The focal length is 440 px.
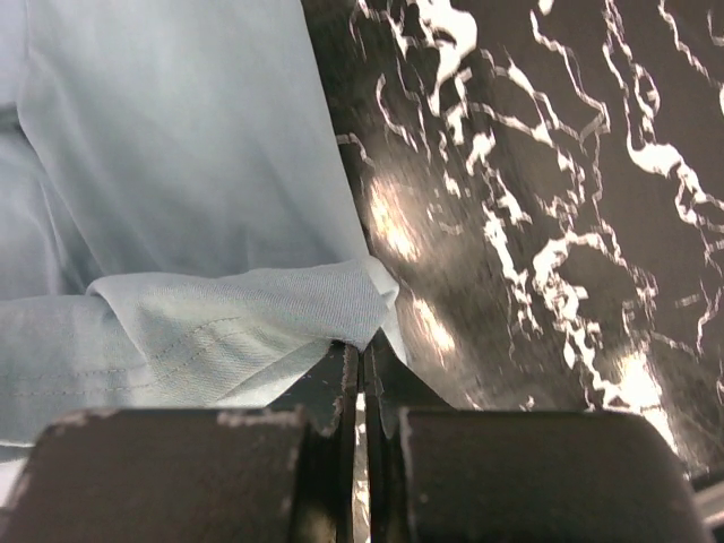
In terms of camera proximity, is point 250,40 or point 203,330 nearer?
point 203,330

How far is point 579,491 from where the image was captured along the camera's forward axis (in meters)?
0.030

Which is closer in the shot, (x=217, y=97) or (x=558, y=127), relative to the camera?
(x=217, y=97)

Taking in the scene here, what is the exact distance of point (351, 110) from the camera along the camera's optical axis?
0.761 ft

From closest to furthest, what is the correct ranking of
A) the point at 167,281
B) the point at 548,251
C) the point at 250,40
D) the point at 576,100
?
the point at 167,281, the point at 250,40, the point at 576,100, the point at 548,251

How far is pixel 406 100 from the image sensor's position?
0.232 metres

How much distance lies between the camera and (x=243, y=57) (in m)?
0.209

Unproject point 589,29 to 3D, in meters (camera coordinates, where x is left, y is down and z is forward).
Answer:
(-0.116, -0.128, 0.228)

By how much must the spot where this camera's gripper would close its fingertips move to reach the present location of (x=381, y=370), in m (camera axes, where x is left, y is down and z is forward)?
(-0.005, 0.002, -0.050)

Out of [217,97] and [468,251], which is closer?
[217,97]

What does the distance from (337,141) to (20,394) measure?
18.5 cm

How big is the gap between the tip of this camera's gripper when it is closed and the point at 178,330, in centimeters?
7.4

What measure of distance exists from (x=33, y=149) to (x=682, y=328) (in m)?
0.385

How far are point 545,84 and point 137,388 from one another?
9.75 inches

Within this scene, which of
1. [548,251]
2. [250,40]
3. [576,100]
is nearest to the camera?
[250,40]

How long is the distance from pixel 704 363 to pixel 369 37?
0.294 meters

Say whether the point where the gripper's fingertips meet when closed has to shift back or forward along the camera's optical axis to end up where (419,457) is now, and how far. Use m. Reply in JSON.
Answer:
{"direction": "back", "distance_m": 0.116}

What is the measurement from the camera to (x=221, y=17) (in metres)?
0.205

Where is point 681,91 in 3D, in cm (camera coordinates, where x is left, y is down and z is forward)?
(-17.3, -10.2, 24.0)

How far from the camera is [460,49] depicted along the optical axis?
0.227 metres

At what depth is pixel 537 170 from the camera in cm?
24.7

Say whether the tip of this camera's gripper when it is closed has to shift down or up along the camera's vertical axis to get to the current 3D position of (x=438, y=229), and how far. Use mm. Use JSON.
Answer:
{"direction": "up", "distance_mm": 46}

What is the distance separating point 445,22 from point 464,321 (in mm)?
165

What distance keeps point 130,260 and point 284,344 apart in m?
0.109

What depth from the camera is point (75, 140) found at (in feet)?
0.691

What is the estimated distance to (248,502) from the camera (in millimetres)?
30

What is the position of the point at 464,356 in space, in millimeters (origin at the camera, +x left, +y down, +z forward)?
(-61, 50, 278)
